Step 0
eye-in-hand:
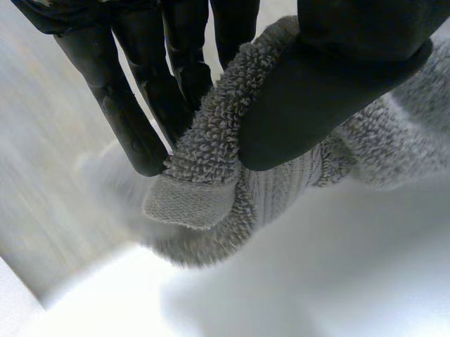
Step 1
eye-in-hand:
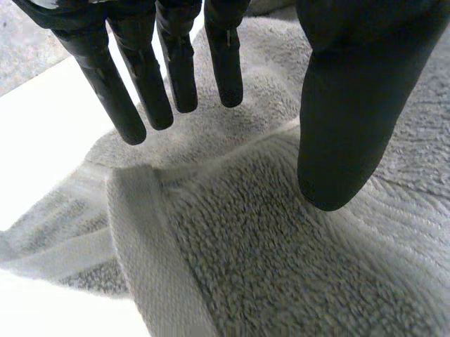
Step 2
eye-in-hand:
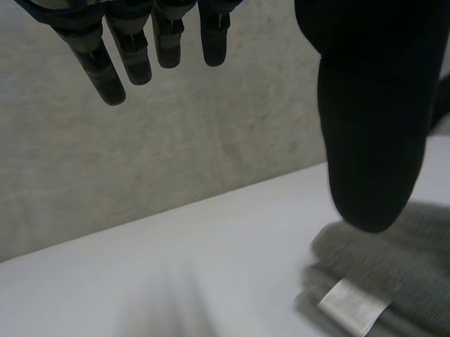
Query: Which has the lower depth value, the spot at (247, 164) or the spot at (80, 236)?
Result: The spot at (80, 236) is nearer.
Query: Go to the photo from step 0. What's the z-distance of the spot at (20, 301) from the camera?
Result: That's 55.0cm.
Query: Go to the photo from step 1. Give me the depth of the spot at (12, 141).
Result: That's 40.8cm.
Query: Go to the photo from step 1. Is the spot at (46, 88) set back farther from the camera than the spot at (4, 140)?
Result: Yes
